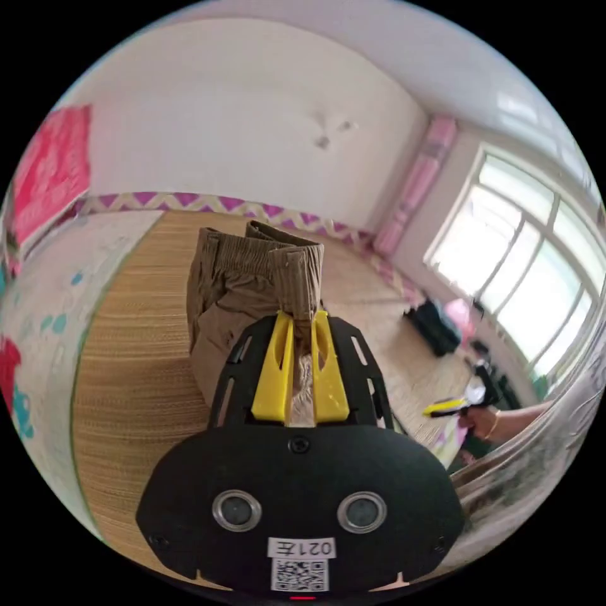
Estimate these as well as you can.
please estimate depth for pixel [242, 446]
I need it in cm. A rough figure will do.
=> 4cm.
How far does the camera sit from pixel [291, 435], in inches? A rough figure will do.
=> Roughly 2in from the viewpoint.
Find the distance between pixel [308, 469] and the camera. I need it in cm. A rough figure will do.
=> Estimated at 4cm.
